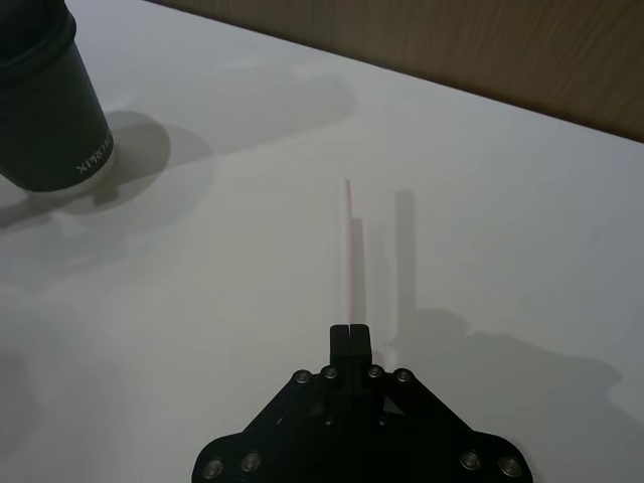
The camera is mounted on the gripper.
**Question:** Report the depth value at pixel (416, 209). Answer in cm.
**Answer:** Roughly 25.2 centimeters from the viewpoint.

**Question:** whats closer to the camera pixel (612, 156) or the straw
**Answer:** Closer: the straw

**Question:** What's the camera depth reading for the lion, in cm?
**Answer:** I can't see the lion here.

